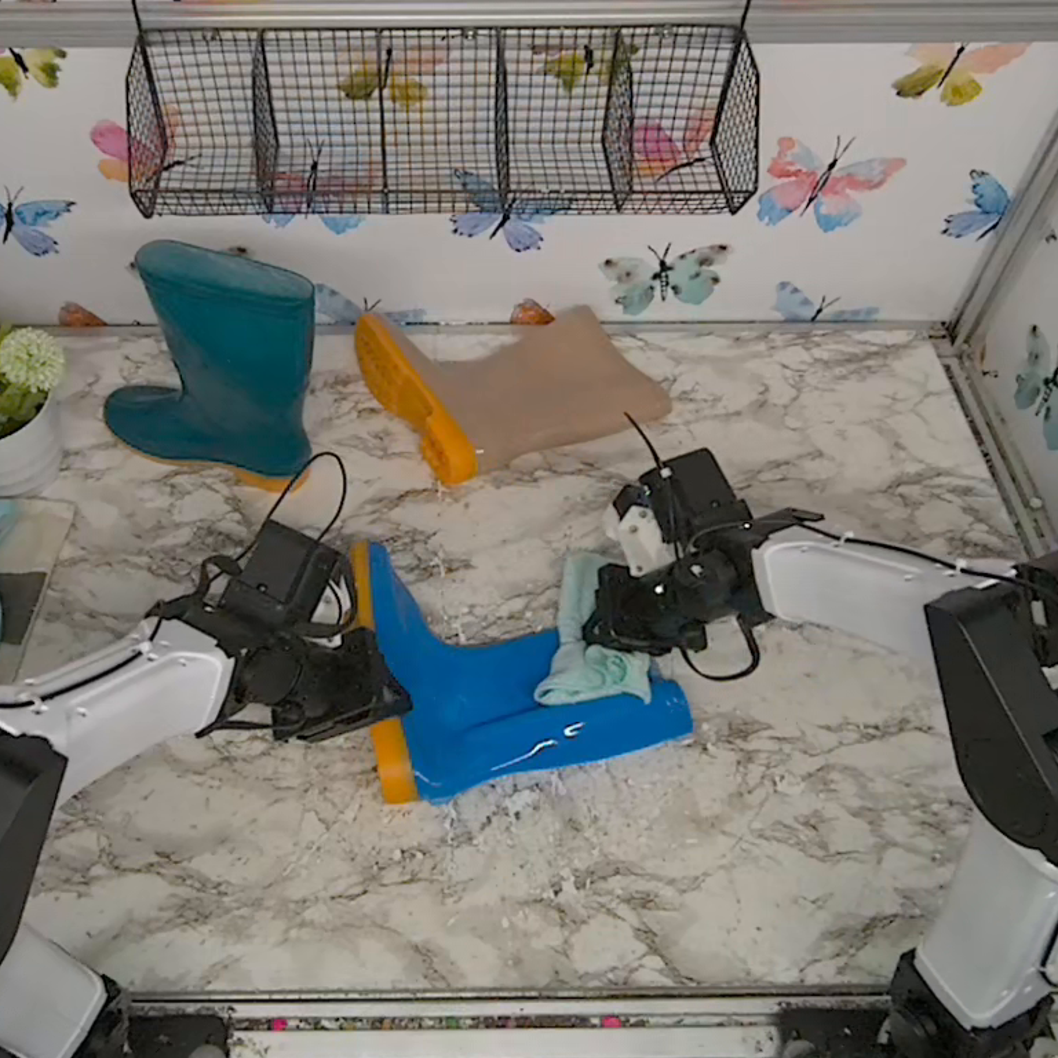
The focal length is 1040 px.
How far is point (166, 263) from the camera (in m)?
0.94
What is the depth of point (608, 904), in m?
0.83
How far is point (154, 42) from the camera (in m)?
0.95
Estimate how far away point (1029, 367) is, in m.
1.15
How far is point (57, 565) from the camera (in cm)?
102.7
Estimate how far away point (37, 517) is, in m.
1.06
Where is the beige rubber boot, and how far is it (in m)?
(571, 374), 1.181 m
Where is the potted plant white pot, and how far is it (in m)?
(19, 458), 1.020 m
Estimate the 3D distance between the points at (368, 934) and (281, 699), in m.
0.22
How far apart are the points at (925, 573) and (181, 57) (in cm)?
75.8
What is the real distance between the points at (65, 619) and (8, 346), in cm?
26.6
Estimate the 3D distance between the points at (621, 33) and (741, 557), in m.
0.50
